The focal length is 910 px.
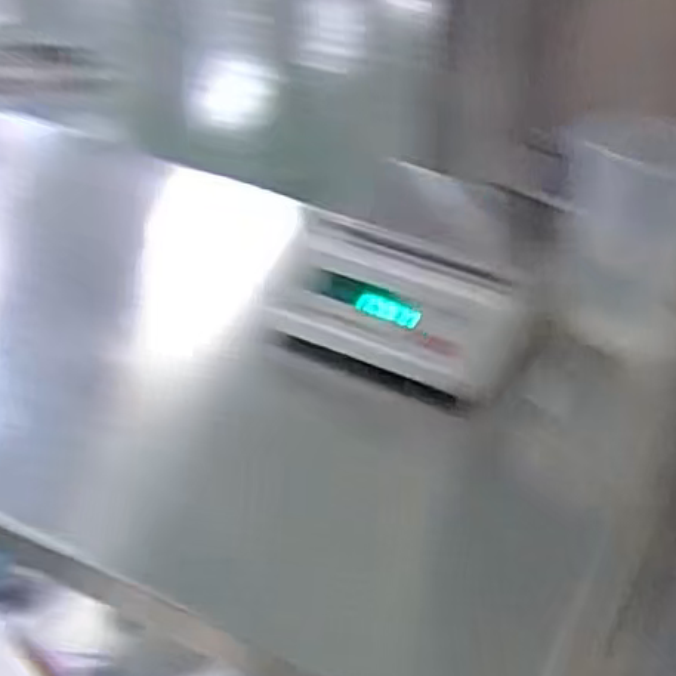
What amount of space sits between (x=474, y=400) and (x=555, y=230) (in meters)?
0.246

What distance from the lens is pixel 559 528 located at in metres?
0.757

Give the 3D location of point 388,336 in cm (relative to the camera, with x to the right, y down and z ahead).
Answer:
(4.0, 0.0, 71.1)

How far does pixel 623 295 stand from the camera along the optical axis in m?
0.835

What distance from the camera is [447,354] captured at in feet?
2.303

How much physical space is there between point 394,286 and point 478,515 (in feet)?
0.690

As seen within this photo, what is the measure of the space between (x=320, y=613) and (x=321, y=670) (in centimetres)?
6.4

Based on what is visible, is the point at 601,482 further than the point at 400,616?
No

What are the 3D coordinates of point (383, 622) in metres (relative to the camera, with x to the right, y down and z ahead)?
(0.044, 0.269, 0.844)

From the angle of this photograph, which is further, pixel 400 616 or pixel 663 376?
pixel 400 616

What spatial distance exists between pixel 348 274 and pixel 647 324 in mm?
288

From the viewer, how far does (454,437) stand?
72.1 cm

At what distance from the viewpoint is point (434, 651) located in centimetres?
83.8

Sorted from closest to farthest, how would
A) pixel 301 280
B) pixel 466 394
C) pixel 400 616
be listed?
pixel 466 394 → pixel 301 280 → pixel 400 616

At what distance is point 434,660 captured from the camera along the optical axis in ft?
2.757

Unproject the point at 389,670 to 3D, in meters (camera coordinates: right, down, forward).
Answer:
(0.050, 0.320, 0.856)

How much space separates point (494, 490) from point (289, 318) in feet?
0.728

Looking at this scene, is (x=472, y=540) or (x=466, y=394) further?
(x=472, y=540)

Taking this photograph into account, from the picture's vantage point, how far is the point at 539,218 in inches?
33.85

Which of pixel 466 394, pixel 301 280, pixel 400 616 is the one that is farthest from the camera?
pixel 400 616

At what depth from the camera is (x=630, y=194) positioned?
0.800 meters

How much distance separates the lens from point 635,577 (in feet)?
2.807

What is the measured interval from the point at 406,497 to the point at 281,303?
0.199 meters
